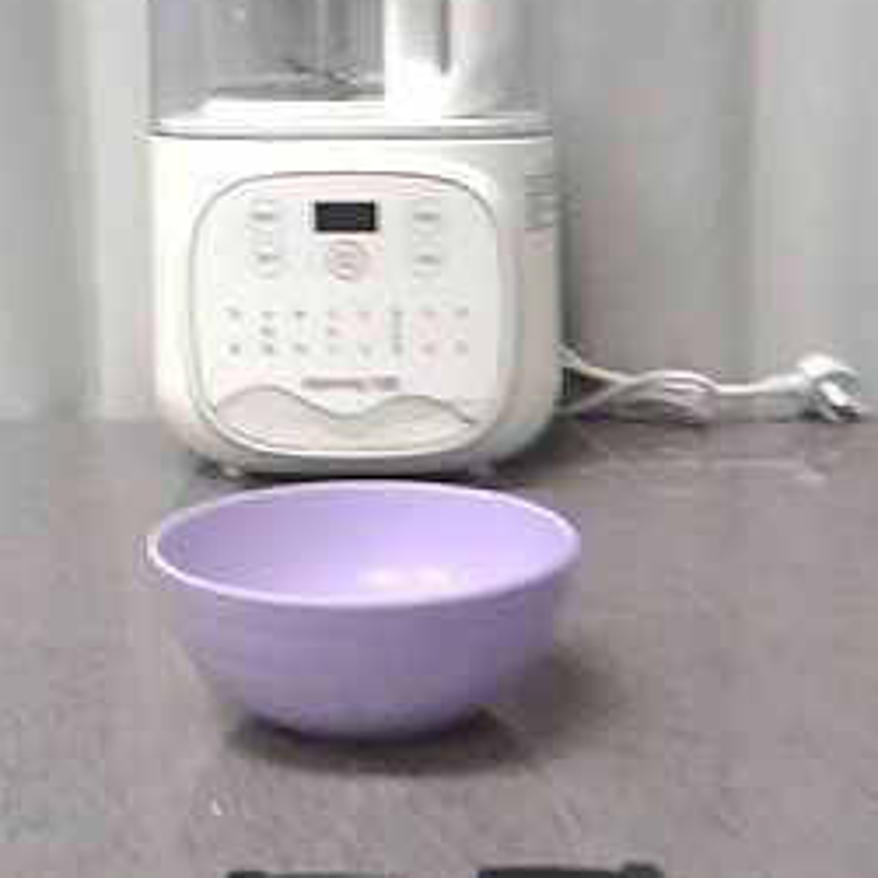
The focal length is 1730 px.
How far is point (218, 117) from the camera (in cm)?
81.7
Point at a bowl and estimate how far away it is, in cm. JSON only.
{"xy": [344, 606], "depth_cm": 48.1}
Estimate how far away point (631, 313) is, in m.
0.995
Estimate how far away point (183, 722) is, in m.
0.552
